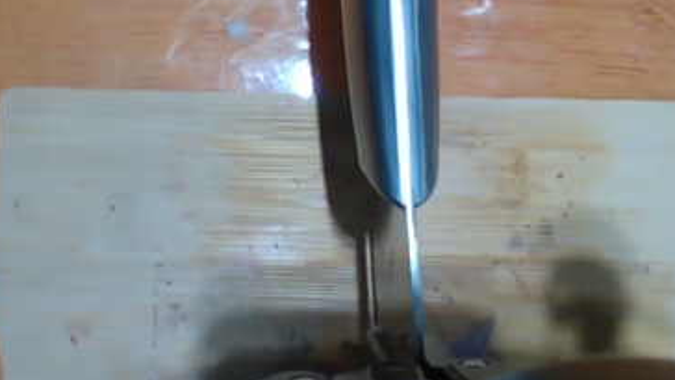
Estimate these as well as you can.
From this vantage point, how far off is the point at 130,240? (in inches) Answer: Looks like 11.0 in.
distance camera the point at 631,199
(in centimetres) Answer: That's 29.2 cm.
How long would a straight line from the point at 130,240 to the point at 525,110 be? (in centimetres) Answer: My estimate is 14.1 cm.
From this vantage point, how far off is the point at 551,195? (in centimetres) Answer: 29.0 cm, roughly.
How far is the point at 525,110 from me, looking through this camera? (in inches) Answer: Roughly 11.5 in.
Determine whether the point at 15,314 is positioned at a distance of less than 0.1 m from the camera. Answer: No
